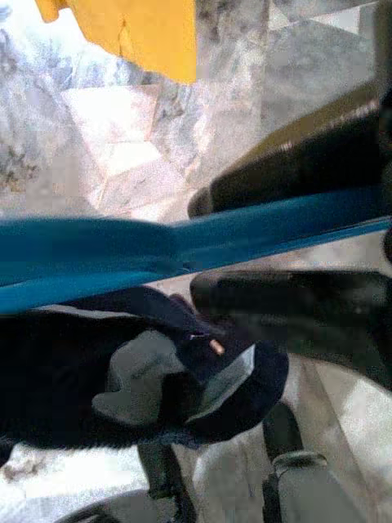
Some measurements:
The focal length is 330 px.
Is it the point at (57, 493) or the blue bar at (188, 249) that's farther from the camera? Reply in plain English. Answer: The point at (57, 493), I'd say.
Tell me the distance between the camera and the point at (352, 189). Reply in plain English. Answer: The point at (352, 189) sits about 59 millimeters away.
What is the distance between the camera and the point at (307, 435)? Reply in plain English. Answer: It's about 618 millimeters away.
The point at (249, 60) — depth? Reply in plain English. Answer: Depth: 895 millimeters.
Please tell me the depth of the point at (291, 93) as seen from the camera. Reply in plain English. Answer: Somewhere near 841 millimeters.
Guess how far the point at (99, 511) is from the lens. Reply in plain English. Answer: It's 374 millimeters away.
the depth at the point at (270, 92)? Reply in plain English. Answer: It's 853 millimeters away.
